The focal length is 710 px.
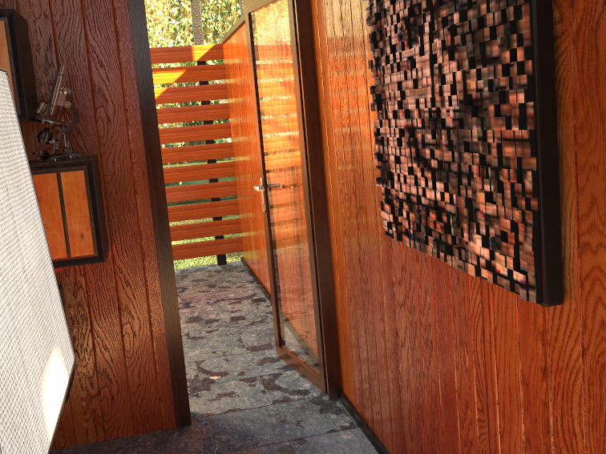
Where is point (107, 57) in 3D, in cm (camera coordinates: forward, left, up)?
(285, 78, 68)

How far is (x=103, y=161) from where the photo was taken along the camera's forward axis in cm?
291

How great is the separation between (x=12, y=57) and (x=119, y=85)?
462 mm

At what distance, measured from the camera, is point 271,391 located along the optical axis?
3.43 metres

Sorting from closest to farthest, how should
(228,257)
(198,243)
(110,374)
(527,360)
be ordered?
(527,360)
(110,374)
(198,243)
(228,257)

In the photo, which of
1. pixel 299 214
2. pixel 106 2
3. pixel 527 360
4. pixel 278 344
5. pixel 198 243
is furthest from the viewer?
pixel 198 243

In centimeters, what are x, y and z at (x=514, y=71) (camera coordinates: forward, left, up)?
(130, -39, 29)

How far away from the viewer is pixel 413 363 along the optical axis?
2261 mm

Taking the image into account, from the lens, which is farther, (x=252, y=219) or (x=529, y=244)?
(x=252, y=219)

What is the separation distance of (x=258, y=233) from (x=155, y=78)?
1745 mm

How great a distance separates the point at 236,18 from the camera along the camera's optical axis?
35.1 ft

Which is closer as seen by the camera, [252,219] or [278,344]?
[278,344]

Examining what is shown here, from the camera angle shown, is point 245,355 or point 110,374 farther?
point 245,355

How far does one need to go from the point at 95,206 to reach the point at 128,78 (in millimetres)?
582

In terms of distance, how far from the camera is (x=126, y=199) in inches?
116

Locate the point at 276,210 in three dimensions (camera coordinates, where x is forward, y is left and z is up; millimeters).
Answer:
(3636, 137, 82)

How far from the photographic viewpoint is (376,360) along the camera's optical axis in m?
2.66

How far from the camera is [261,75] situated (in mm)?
3553

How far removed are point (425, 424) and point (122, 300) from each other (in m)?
1.41

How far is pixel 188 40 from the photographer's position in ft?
33.3

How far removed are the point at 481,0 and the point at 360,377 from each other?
1.88 meters

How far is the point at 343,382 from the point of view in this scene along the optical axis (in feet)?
10.6

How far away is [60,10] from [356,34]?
3.96 ft
